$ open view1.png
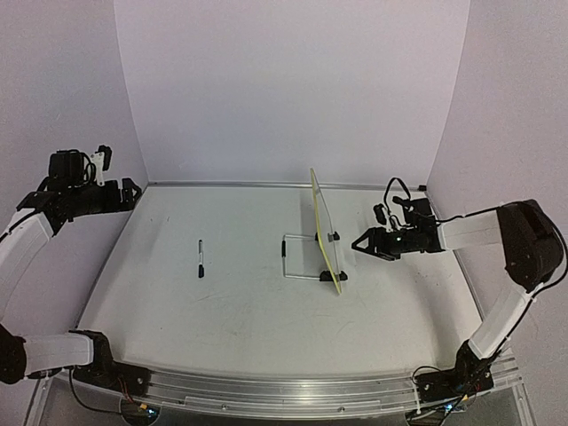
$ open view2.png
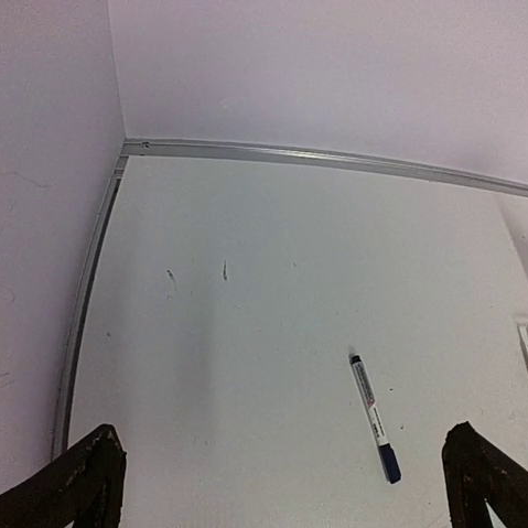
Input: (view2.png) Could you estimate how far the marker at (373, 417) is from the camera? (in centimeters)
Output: 35.7
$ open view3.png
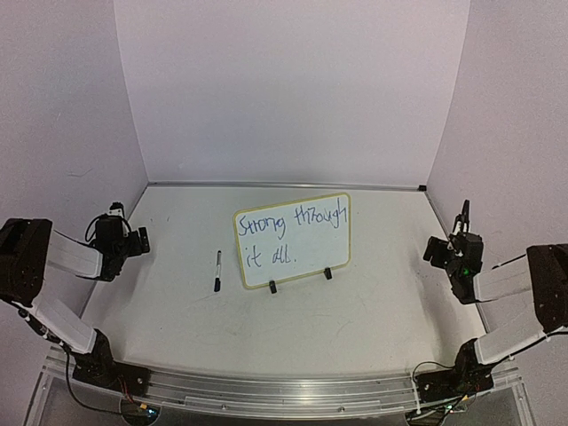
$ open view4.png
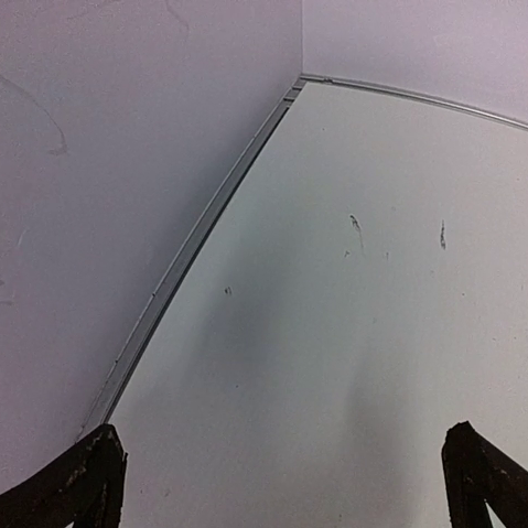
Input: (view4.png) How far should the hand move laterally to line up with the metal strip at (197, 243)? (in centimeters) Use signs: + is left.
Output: 6.2
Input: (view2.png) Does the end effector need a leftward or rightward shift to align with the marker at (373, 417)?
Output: right
